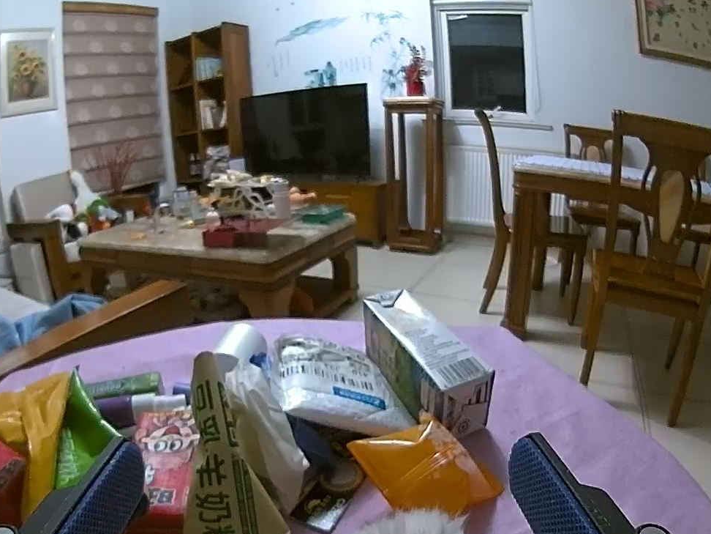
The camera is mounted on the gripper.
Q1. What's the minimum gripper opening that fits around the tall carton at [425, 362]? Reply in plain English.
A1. The tall carton at [425, 362] has a width of 55 mm.

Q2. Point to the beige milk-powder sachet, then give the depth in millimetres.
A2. [238, 512], 186 mm

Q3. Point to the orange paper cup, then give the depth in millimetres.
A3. I can't spot any orange paper cup.

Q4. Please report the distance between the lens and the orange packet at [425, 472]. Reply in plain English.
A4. The orange packet at [425, 472] is at a depth of 209 mm.

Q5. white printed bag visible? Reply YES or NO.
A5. YES

